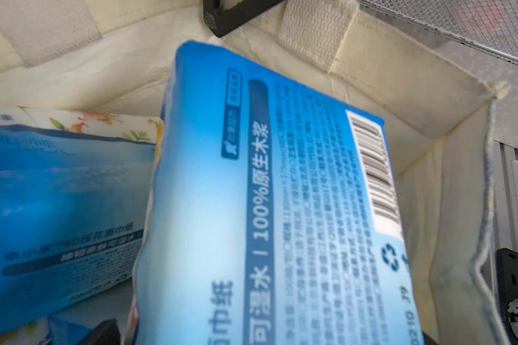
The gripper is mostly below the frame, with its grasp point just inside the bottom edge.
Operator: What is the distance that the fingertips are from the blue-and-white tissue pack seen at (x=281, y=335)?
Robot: That's about 3.7 cm.
